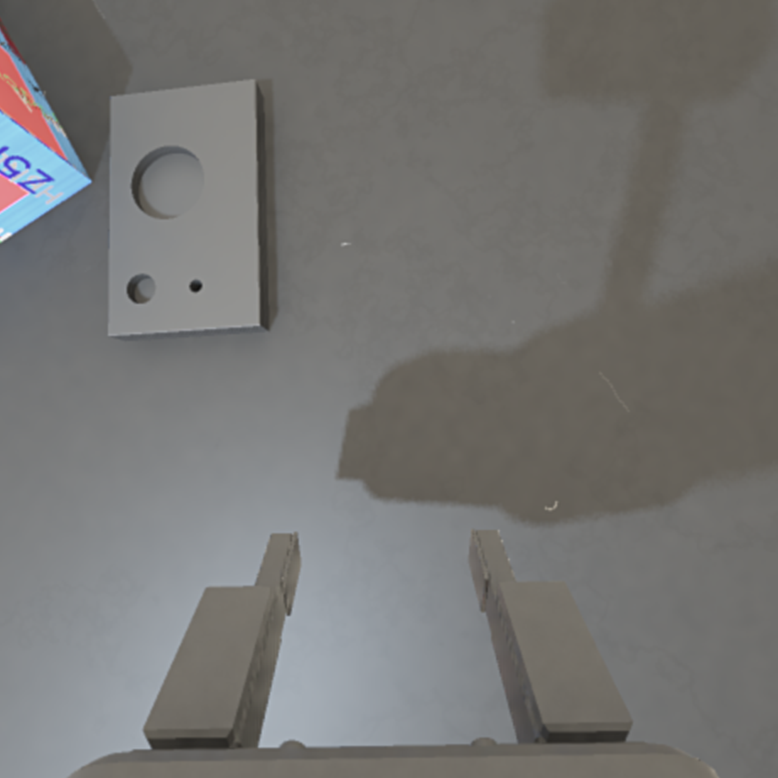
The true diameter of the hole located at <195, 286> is 0.2in.
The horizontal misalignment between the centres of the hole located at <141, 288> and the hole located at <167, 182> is 1.9in.
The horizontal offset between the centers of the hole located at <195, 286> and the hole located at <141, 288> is 1.0in.
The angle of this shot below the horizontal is 83 degrees.
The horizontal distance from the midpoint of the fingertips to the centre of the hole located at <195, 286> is 5.2in.
